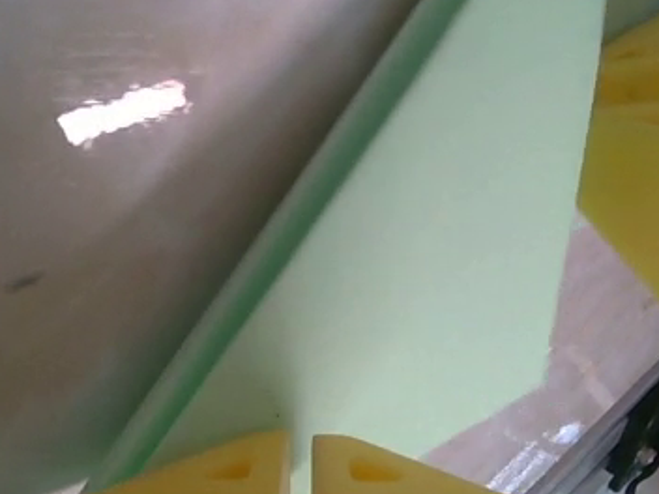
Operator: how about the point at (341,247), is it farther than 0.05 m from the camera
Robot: Yes
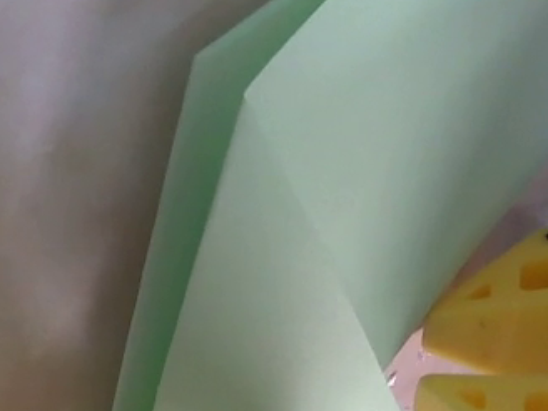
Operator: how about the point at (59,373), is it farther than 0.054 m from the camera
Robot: Yes
